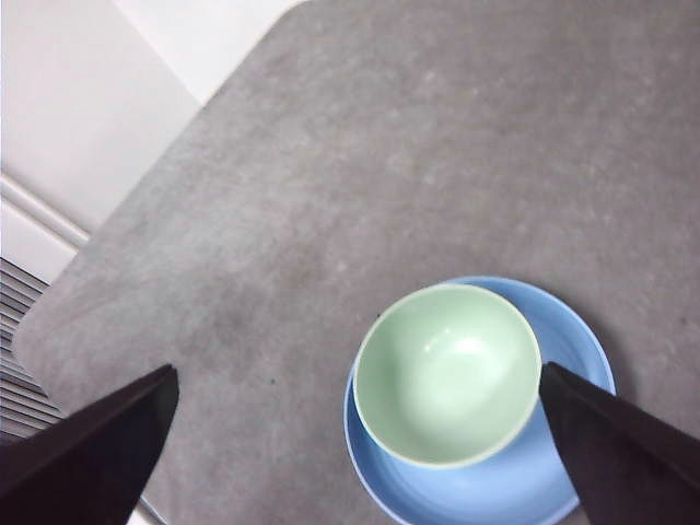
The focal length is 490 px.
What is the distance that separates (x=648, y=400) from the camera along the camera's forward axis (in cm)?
33.5

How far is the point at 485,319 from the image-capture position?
0.387m

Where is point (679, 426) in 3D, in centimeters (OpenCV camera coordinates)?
(20.7, 10.7, 31.9)

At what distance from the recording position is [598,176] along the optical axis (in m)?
0.444

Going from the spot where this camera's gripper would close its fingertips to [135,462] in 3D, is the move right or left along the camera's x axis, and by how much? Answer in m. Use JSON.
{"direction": "left", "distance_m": 0.047}

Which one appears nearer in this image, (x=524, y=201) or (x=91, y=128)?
(x=524, y=201)

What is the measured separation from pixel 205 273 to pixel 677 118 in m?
0.524

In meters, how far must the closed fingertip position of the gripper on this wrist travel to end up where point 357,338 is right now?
0.342

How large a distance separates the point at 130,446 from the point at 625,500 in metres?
0.096

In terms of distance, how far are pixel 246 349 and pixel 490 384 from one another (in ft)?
0.829

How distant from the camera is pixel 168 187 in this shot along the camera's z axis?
76.5cm

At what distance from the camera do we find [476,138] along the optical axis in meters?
0.539

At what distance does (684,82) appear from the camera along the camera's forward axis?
46.0cm

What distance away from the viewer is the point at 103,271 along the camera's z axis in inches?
28.03

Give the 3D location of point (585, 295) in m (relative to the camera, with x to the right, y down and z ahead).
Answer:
(0.180, 0.028, 0.392)

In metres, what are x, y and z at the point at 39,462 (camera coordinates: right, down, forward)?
(-0.051, 0.032, 0.078)

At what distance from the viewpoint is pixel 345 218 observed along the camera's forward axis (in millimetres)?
557

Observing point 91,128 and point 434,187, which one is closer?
point 434,187

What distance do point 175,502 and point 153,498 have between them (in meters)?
0.028

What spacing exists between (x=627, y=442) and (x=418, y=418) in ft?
1.030

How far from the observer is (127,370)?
57.5 cm

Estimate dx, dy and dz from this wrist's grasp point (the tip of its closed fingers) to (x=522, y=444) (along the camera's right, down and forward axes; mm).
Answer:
(115, 101, 230)

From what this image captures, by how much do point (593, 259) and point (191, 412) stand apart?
0.402 m

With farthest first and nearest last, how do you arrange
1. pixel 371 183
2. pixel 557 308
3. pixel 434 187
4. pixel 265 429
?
pixel 371 183
pixel 434 187
pixel 265 429
pixel 557 308

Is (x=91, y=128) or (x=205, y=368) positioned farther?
(x=91, y=128)

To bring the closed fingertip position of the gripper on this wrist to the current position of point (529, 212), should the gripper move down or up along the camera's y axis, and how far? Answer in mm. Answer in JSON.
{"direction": "up", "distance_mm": 74}

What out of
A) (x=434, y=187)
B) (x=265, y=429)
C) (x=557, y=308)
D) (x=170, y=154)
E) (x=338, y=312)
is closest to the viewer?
(x=557, y=308)
